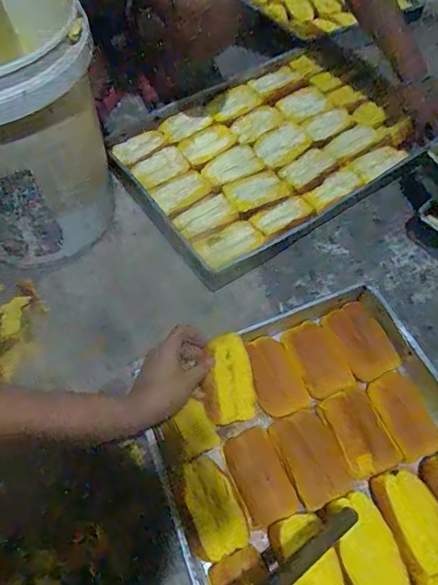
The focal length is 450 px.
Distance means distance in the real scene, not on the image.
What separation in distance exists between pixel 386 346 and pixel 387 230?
0.244m

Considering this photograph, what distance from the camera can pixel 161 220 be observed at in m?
0.780

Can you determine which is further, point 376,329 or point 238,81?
point 238,81

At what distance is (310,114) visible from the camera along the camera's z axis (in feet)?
2.935

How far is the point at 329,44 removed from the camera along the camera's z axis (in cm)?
100.9

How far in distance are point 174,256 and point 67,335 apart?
0.714 ft

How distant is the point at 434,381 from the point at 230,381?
28.6 cm

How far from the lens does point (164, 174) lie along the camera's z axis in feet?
2.698

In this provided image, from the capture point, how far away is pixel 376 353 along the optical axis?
2.148 feet

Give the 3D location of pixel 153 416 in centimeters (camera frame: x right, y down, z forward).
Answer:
(-7.3, 13.8, 49.8)

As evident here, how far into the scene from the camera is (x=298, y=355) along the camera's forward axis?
669mm

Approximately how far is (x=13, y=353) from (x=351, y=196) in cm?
62.8

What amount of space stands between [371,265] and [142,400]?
0.476 m

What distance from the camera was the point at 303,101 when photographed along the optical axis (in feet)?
2.978

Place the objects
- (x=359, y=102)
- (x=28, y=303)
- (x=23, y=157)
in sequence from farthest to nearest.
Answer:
(x=359, y=102) > (x=28, y=303) > (x=23, y=157)

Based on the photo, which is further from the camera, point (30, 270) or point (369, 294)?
point (30, 270)

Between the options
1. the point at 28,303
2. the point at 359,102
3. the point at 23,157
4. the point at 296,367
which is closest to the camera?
the point at 23,157

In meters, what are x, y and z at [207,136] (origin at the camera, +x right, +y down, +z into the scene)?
(-0.022, -0.306, 0.874)

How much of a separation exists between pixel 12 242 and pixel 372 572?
0.668 metres

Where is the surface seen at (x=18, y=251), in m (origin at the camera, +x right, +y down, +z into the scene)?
(-0.323, -0.066, 0.719)

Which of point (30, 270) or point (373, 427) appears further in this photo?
point (30, 270)

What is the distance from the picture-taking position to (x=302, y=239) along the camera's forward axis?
79.2 centimetres

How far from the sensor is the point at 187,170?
833mm
